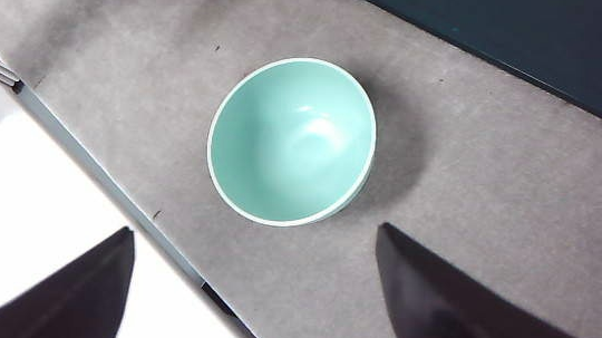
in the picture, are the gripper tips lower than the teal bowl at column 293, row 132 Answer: yes
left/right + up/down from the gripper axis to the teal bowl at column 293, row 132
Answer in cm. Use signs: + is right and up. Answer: (3.1, -8.0)
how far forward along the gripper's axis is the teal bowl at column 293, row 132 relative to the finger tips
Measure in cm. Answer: 26.0
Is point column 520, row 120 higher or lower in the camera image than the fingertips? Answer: higher
